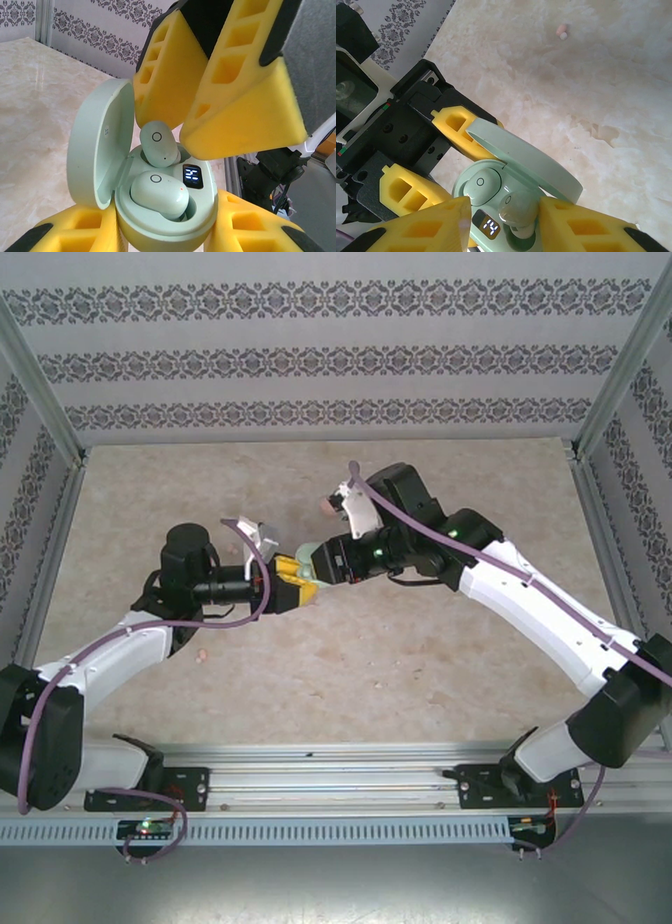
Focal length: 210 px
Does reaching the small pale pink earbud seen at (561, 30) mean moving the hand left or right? right
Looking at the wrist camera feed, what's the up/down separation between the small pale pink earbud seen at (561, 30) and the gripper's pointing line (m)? 0.071 m up
